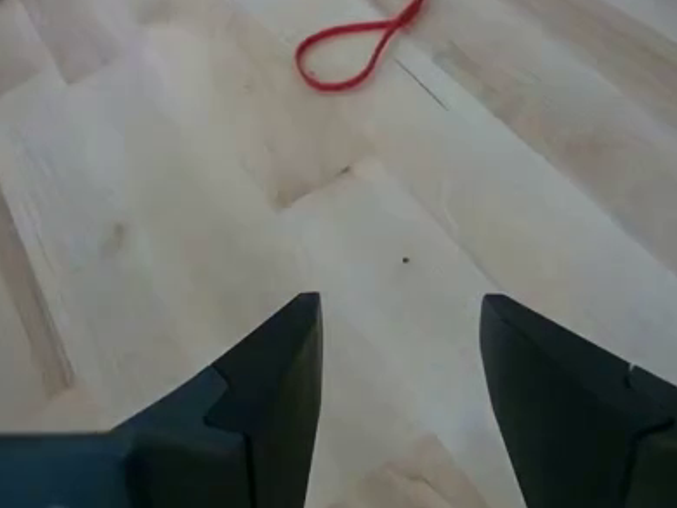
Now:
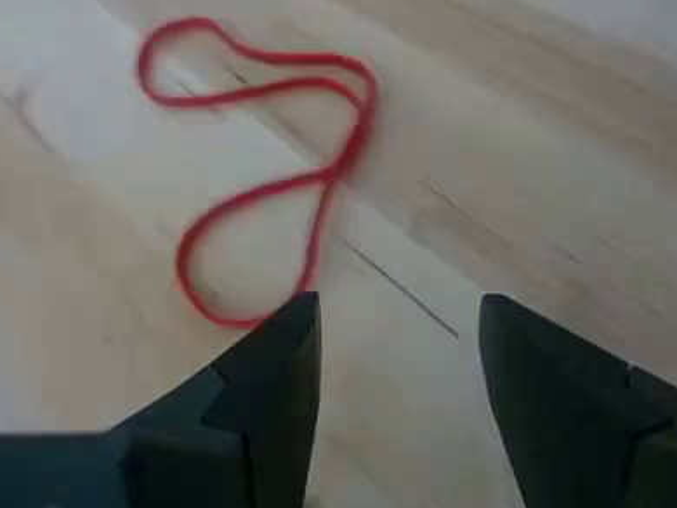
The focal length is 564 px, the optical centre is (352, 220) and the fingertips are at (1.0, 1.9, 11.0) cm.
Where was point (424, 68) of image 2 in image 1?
out of view
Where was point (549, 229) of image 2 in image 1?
[510, 67]
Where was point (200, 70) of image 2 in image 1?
out of view
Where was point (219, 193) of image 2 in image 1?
[326, 25]
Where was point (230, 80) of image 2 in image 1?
out of view
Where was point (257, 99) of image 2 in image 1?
out of view
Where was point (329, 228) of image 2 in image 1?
[387, 51]
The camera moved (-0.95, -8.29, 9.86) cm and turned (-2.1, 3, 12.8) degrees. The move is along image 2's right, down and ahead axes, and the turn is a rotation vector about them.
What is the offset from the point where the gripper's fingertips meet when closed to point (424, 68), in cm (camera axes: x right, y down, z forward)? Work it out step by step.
In image 1: out of view, so can't triangulate
Depth ≈ 15.3 cm
Right of the camera = (x - centre x) × depth / focal length = (424 - 352) × 15.3 / 564 = 2.0 cm
Down from the camera = (y - centre y) × depth / focal length = (68 - 220) × 15.3 / 564 = -4.1 cm
From the fingertips = (right, down, depth) - fingertips = (2.0, -4.1, 15.3) - (1.0, 1.9, 11.0) = (1.0, -6.0, 4.3) cm
If I closed now, would that point be between the fingertips? no
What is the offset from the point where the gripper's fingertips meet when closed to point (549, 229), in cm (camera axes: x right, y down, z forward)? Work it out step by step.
In image 1: (510, 67)
Lens distortion: small
Without the rotation = (510, 67) rotated by (2.1, -3, -12.8) degrees = (441, 19)
Shift in y = 19 - 229 = -210 px
Pixels from centre = 19 - 220 = -201 px
Depth = (focal length × move down - pixels from centre × move ahead) / shift = (564 × (-8.29) - (-201) × 9.86) / (-210) = (-4675.56 - (-1981.86)) / (-210) = -2693.7 / (-210) = 12.8 cm
Right of the camera = (x - centre x) × depth / focal length = (549 - 352) × 12.8 / 564 = 4.5 cm
Down from the camera = (y - centre y) × depth / focal length = (229 - 220) × 12.8 / 564 = 0.2 cm
From the fingertips = (right, down, depth) - fingertips = (4.5, 0.2, 12.8) - (1.0, 1.9, 11.0) = (3.5, -1.7, 1.8) cm
If I closed now, would that point be between the fingertips? no
